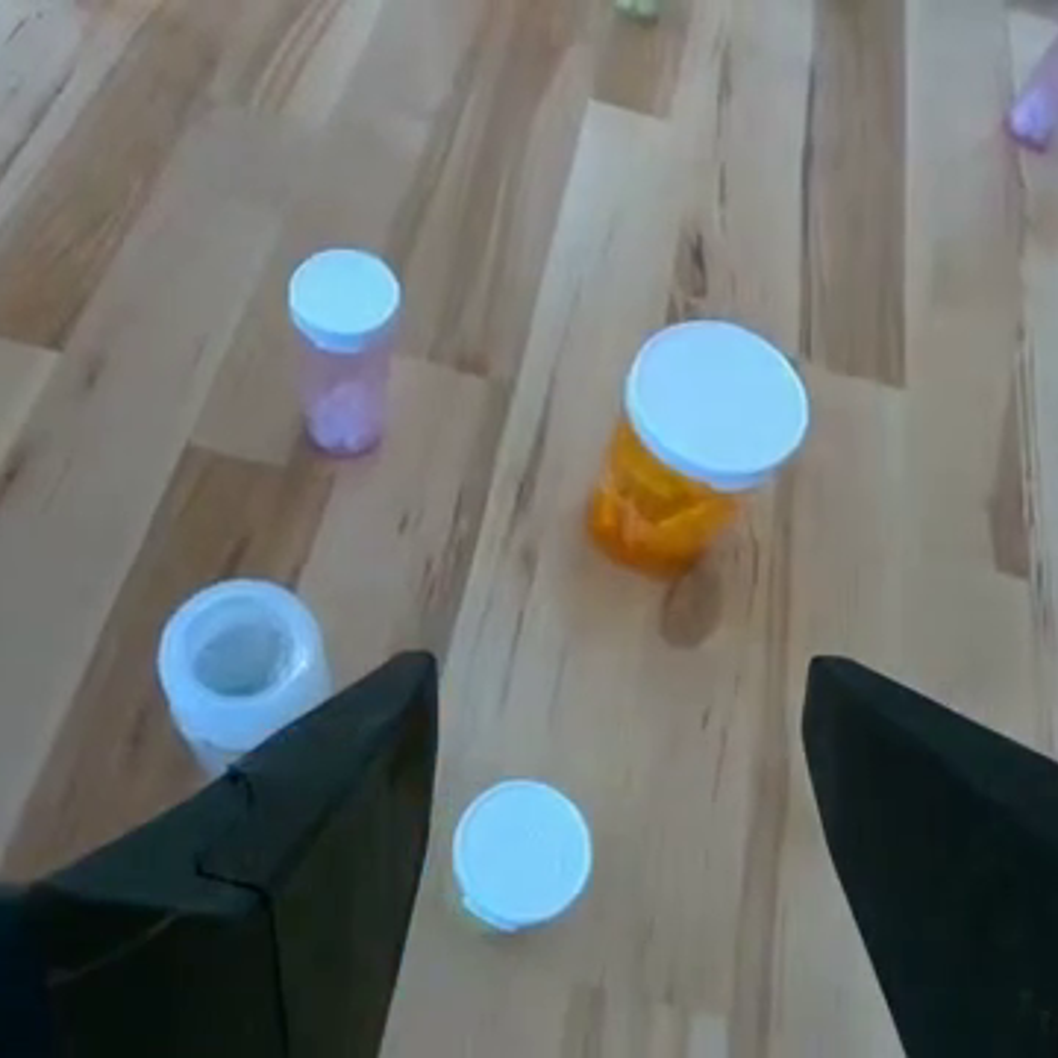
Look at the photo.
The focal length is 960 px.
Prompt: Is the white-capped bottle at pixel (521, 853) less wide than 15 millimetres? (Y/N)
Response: N

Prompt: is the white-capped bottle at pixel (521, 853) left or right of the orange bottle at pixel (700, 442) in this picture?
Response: left

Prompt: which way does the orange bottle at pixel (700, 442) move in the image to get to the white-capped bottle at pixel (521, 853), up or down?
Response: down

